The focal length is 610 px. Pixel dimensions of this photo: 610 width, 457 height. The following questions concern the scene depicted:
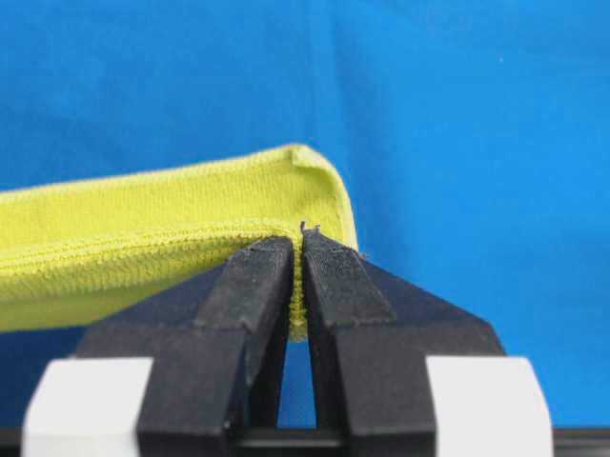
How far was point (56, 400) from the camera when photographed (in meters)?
0.066

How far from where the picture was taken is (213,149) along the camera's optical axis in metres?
0.206

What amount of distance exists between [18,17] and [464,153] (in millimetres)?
171

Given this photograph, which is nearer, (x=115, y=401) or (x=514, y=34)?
(x=115, y=401)

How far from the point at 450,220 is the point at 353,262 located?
8.9 centimetres

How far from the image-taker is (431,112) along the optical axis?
212mm

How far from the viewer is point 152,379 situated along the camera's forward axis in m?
0.068

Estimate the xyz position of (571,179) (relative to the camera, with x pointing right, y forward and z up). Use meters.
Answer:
(0.093, 0.203, 0.015)

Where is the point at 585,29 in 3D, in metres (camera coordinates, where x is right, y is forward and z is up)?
(0.111, 0.228, 0.074)

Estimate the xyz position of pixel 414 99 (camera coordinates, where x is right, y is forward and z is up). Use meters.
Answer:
(0.043, 0.214, 0.044)

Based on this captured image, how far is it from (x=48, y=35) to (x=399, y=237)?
0.148 m

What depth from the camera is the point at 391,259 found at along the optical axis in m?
0.192

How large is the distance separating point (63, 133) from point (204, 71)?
0.054 meters

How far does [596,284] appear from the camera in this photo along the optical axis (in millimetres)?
190

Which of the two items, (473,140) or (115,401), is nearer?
(115,401)

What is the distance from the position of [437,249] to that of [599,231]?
54 millimetres

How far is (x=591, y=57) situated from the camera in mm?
223

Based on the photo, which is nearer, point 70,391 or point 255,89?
point 70,391

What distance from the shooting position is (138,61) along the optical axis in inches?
8.64

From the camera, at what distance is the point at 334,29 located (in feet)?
0.740

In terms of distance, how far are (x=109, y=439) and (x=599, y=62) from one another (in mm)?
223
